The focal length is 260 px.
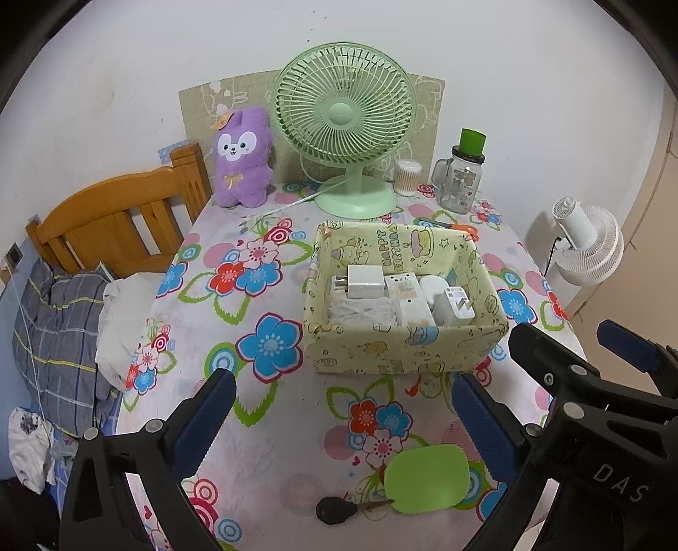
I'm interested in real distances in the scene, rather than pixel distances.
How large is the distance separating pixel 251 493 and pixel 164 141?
0.717 metres

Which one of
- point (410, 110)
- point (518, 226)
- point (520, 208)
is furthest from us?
point (518, 226)

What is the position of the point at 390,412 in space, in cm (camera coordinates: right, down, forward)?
(5.2, 12.5, 25.8)

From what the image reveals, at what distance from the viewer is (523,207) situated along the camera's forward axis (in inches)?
25.94

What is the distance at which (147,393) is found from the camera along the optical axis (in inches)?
9.86

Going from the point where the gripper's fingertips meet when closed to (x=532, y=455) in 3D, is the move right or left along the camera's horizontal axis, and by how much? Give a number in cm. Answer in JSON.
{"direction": "right", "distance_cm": 5.3}

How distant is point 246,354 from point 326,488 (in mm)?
181

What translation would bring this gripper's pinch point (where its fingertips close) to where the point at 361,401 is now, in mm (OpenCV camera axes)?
(21, 79, 136)

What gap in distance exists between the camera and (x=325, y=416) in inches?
10.05

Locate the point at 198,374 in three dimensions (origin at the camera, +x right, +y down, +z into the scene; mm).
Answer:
(-177, 96, 276)

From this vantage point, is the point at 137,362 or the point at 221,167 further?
the point at 221,167

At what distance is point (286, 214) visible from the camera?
49.4 centimetres

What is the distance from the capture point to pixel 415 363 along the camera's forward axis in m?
0.254

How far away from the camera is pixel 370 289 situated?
1.045 feet

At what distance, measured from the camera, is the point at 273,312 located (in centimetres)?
34.0

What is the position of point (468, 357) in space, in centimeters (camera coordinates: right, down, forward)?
(13.2, 6.4, 24.7)

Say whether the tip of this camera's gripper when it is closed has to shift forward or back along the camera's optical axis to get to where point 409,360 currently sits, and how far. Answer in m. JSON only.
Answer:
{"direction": "forward", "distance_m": 0.118}

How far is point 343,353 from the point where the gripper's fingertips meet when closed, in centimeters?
10.9

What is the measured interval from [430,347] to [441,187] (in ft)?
1.377

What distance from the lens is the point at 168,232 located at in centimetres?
61.5

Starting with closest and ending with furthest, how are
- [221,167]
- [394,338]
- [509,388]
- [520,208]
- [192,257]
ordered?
[394,338]
[509,388]
[192,257]
[221,167]
[520,208]

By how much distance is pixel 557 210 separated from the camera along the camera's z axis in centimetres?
54.0

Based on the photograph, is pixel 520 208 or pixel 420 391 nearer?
pixel 420 391

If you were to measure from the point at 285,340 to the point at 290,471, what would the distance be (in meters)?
0.157

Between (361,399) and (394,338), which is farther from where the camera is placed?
(361,399)

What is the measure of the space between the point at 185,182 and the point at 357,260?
48.6 centimetres

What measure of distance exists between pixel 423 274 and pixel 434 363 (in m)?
0.144
